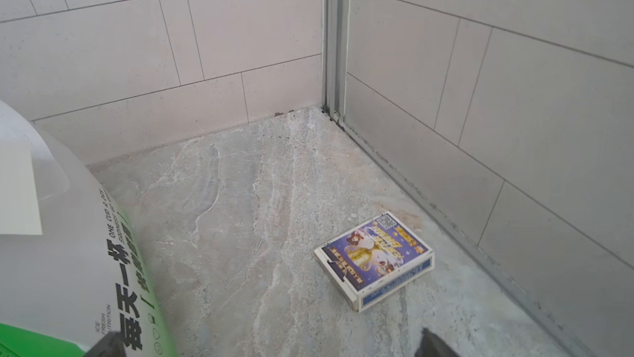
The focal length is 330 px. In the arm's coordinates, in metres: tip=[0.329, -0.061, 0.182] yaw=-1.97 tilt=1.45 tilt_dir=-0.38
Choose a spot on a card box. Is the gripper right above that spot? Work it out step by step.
Card box: pixel (376, 260)
Spot straight below the gripper: below the picture
Error right in the picture ≈ 0.076 m
Error up in the picture ≈ 0.151 m
Picture right, in the arm's axes = (cos(yaw), sin(yaw)) = (cos(-1.97), sin(-1.97)) = (-0.389, -0.921)
Picture up, in the arm's axes = (-sin(yaw), cos(yaw)) = (0.921, -0.389)
Move = error right × picture right + error up × picture up = 0.076 × (-0.389, -0.921) + 0.151 × (0.921, -0.389) = (0.110, -0.129) m
Goal = tip + move = (0.329, -0.061) + (0.110, -0.129) = (0.439, -0.190) m
Distance to move = √(0.110² + (-0.129)²) = 0.170 m
Lined up (within 0.02 m)? 0.170 ≥ 0.02, so no
